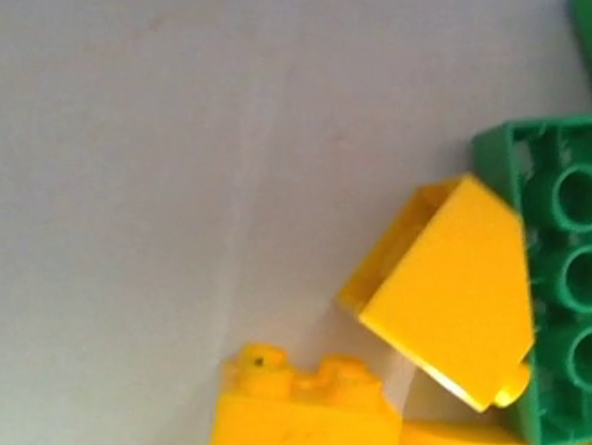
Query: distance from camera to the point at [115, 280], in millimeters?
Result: 144 mm
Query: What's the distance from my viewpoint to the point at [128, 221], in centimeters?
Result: 14.5 cm
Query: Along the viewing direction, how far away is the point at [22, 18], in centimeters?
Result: 14.4 cm
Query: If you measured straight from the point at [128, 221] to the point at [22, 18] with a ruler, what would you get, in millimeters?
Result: 43 mm
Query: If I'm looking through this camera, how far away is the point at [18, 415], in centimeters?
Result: 14.2 cm
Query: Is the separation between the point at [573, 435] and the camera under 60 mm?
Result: no
